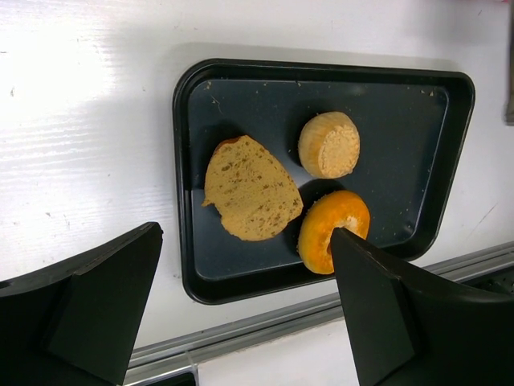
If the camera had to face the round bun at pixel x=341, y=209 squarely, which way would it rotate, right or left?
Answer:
right
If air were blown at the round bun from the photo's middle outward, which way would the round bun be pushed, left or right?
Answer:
right
